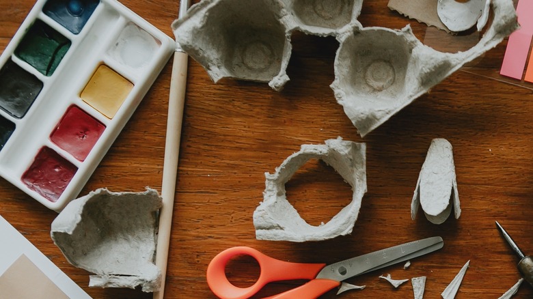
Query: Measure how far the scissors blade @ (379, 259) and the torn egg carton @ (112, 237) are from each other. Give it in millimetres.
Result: ~158 mm
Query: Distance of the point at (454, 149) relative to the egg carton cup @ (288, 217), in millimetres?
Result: approx 106 mm
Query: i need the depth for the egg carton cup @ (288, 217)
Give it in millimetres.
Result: 471 mm.
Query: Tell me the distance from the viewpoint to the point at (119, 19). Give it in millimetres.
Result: The camera is 480 mm from the point at (119, 19).
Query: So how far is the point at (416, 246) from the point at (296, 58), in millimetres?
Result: Straight line: 131 mm.
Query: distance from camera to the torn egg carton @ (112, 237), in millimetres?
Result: I'd say 482 mm.
